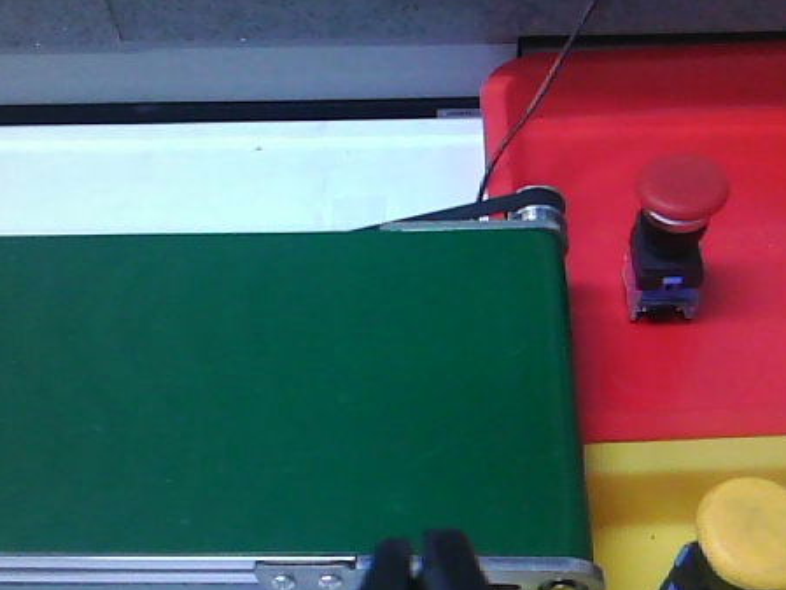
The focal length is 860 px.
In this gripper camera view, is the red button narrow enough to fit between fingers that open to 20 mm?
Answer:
no
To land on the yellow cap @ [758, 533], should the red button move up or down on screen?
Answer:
down
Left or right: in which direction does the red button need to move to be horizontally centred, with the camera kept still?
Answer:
left
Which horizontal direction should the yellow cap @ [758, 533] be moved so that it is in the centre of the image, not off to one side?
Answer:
left
